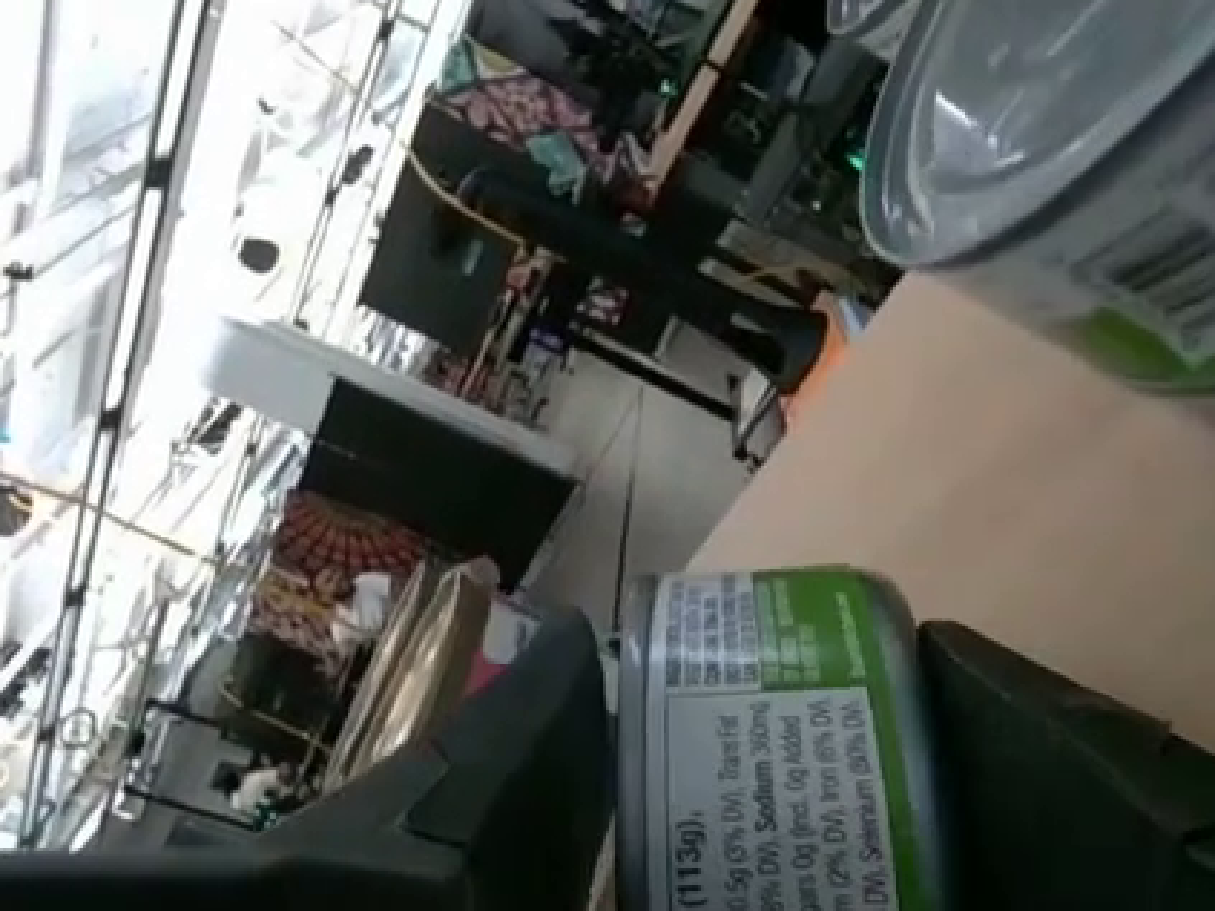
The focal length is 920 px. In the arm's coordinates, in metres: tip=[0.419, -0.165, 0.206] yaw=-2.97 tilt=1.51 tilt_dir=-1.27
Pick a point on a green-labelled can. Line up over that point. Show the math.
Green-labelled can: at (768, 797)
Spot straight below the gripper: (1152, 804)
Offset right in the image ≈ 0.004 m
Offset up in the image ≈ -0.026 m
Image right, in the arm's axes = (cos(yaw), sin(yaw)) = (cos(-2.97), sin(-2.97)) = (-0.985, -0.171)
Image up, in the arm's axes = (-sin(yaw), cos(yaw)) = (0.171, -0.985)
Move = offset right × image right + offset up × image up = 0.004 × (-0.985, -0.171) + (-0.026) × (0.171, -0.985) = (-0.008, 0.025) m
Goal = tip + move = (0.419, -0.165) + (-0.008, 0.025) = (0.411, -0.140) m
Distance to move = √((-0.008)² + 0.025²) = 0.026 m
Lined up before the move (within 0.02 m)? 0.026 ≥ 0.02, so no
